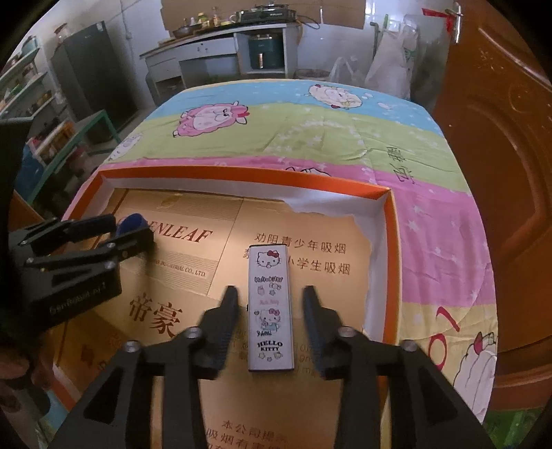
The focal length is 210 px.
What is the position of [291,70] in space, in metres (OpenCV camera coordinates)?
(0.138, -1.192, 1.183)

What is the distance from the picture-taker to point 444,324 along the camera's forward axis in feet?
0.353

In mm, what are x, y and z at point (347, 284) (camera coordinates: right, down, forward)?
(49, 31, 129)

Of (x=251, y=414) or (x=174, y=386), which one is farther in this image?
(x=251, y=414)

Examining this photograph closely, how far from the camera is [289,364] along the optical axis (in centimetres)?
9.6

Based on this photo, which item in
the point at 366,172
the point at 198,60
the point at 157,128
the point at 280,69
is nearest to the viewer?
the point at 366,172

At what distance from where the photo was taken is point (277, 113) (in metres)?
0.254

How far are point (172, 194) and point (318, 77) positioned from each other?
5.283ft

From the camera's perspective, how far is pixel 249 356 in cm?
10.1

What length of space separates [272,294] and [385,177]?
156 millimetres

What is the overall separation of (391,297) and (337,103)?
0.290 meters

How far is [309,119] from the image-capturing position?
0.788 ft

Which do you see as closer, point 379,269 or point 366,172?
point 379,269

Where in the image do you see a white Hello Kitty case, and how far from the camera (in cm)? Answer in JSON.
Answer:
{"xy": [270, 307], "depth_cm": 11.4}

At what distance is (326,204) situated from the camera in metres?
0.154

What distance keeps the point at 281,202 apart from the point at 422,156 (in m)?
0.192

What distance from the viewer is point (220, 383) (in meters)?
0.103

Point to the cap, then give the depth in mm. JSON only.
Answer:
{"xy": [130, 222], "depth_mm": 158}

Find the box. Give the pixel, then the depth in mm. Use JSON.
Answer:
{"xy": [388, 241], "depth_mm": 121}

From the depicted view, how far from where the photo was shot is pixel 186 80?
4.186 feet
